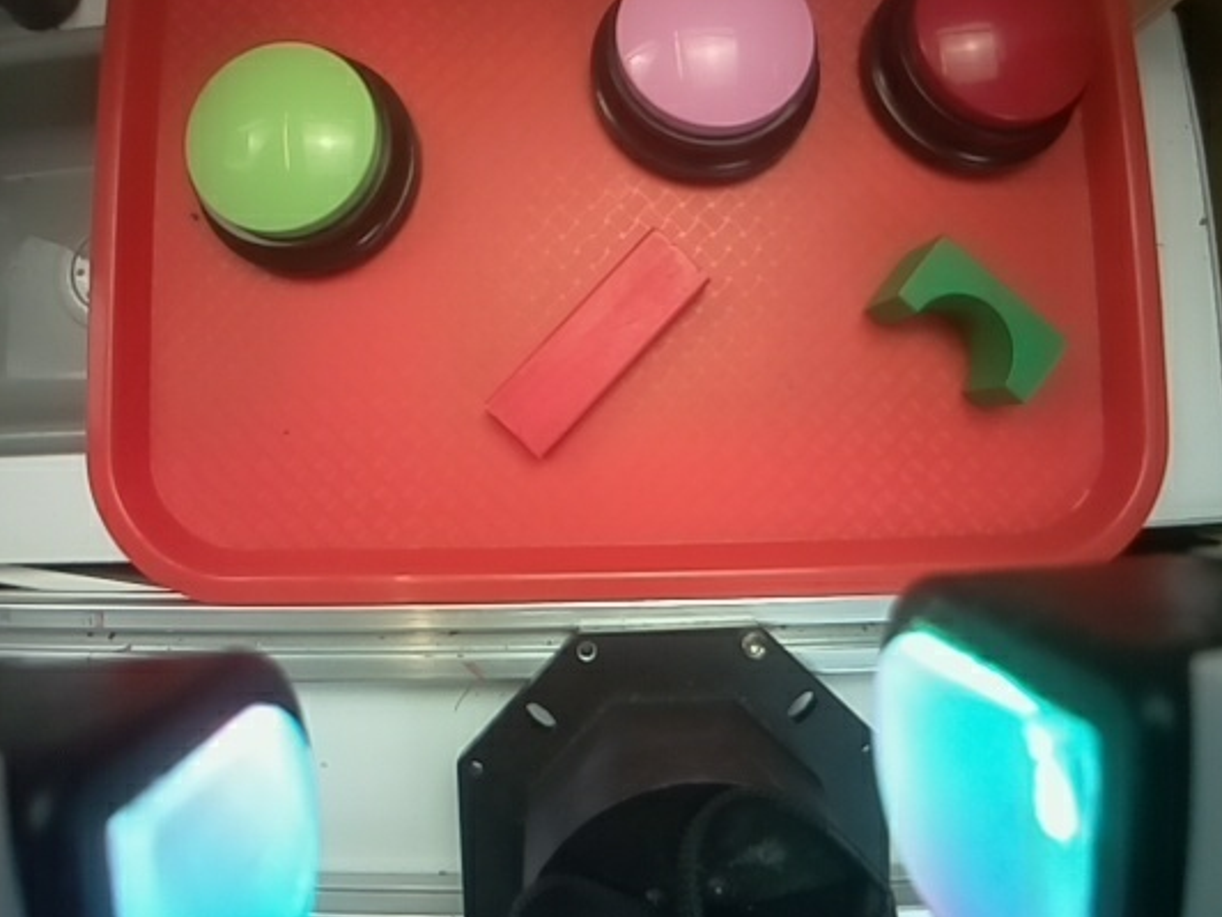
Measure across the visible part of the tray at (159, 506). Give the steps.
Actual span: about 41.1 cm
Opposite edges: (95, 234), (1151, 234)
Apparent span = 1151 - 95 = 1056 px
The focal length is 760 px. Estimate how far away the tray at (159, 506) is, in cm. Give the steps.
Distance = focal length * actual span / apparent span = 760 * 41.1 / 1056 = 29.6 cm
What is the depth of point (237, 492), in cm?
28.3
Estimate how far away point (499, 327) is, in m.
0.290
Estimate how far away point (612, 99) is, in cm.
27.7
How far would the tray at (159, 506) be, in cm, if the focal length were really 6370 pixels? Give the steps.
Distance = focal length * actual span / apparent span = 6370 * 41.1 / 1056 = 247.9 cm
